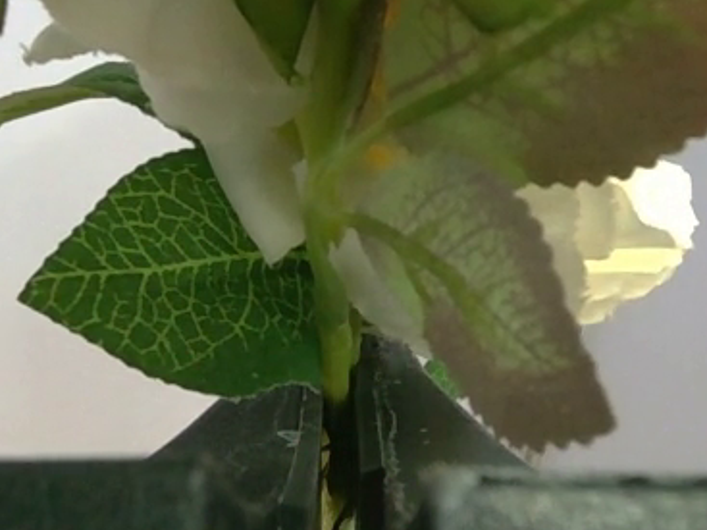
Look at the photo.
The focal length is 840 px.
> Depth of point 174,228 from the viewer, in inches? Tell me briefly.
Relative to the camera, point 174,228 sits at a depth of 4.2in.
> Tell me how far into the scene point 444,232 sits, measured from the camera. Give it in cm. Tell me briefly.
Along the camera's viewing axis, point 444,232 is 8.2cm out.
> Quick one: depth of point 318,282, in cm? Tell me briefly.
Along the camera's viewing axis, point 318,282 is 10.3cm out.
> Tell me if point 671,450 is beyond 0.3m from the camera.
Yes
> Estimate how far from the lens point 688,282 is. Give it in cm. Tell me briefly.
The distance between the lens and point 688,282 is 65.1cm.
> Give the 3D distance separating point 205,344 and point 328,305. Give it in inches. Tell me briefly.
The segment joining point 205,344 and point 328,305 has a length of 0.7in.
